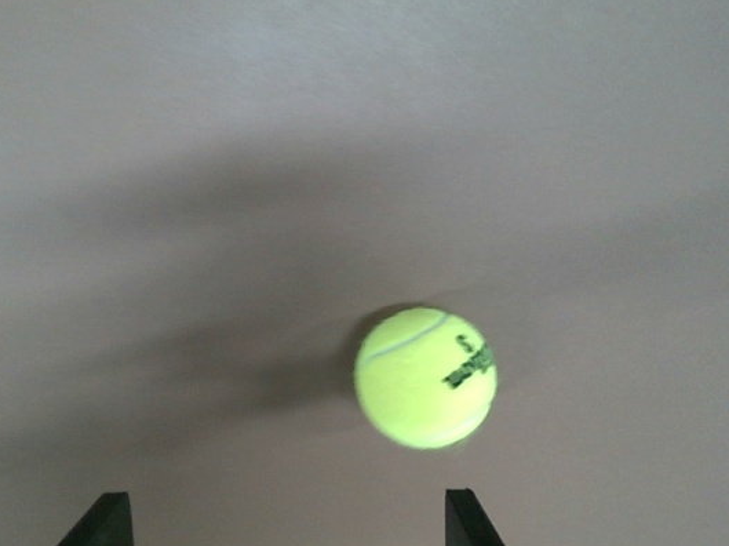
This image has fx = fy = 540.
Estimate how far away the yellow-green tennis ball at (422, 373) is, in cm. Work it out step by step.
Real size ≈ 7.1 cm
Edges: (386, 318), (465, 438)
Apparent size = √((465 − 386)² + (438 − 318)²) = 144 px
Depth = focal length × real size / apparent size = 540 × 7.1 / 144 = 26.6 cm
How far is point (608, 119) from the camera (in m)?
0.260
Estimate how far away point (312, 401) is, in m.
0.313
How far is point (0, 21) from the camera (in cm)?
23.8
